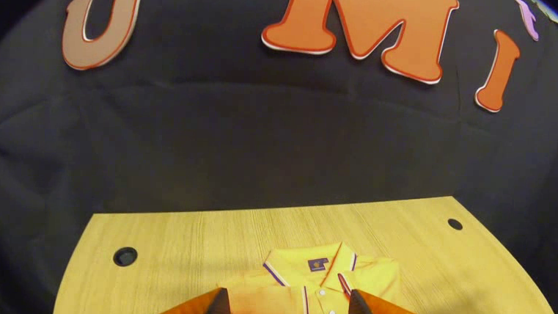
Operator: depth from camera for point (425, 234)
Reply in plain English.
Robot: Around 19.2 inches.
Operator: depth from camera for point (89, 192)
Reply in plain English.
Robot: Around 16.7 inches.
Operator: depth from camera for point (410, 91)
Reply in plain English.
Robot: Around 16.3 inches.
Operator: depth from camera for point (164, 161)
Reply in plain English.
Robot: Around 17.0 inches.
Operator: depth from camera for point (379, 90)
Reply in plain English.
Robot: Around 16.1 inches.
